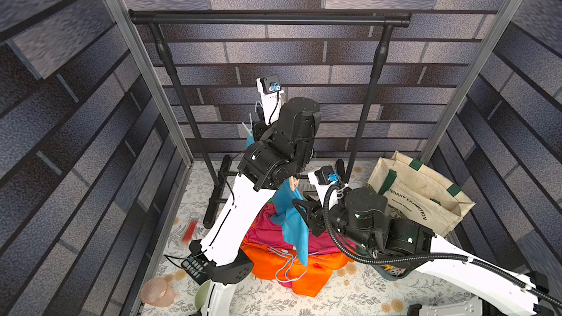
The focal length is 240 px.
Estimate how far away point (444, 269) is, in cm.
41.1
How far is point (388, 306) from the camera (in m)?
0.808
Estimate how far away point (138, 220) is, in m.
0.871
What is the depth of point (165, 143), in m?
1.061
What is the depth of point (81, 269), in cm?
63.6
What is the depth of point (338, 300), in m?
0.820
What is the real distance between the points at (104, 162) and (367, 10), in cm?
93.0
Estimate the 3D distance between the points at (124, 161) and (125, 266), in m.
0.348
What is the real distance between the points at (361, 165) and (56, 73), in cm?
111.4
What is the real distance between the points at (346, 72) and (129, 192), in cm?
89.5
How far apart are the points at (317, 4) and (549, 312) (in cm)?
92.2
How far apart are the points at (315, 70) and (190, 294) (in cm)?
92.4
